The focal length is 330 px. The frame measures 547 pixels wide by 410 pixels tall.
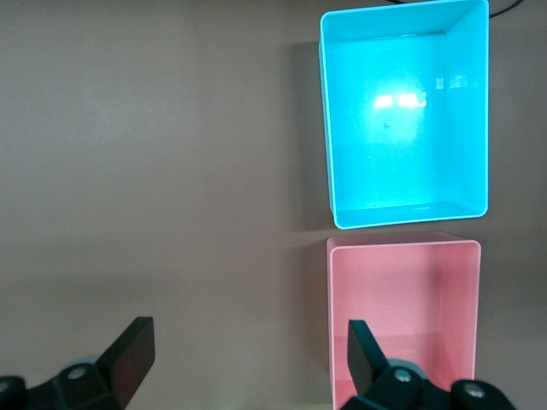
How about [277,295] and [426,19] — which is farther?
[277,295]

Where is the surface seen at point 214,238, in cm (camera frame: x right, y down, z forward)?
(-11.5, 6.1, 62.5)

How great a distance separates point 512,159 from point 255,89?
48.3cm

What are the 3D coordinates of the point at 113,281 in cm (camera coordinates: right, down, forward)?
(-31.6, 14.6, 63.9)

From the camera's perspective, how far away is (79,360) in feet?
2.182

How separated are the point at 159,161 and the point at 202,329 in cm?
33.7

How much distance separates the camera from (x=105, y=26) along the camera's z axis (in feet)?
1.874

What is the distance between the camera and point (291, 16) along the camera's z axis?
22.34 inches

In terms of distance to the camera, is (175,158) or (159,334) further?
(159,334)

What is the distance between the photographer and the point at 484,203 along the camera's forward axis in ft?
1.689

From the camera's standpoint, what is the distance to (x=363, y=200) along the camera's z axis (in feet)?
2.019

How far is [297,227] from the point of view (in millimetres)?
621

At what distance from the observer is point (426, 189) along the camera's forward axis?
0.611 m

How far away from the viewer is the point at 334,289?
0.640m

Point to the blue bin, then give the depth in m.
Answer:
(402, 102), 0.589 m

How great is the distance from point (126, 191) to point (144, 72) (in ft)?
0.714

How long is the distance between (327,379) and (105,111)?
2.202 feet
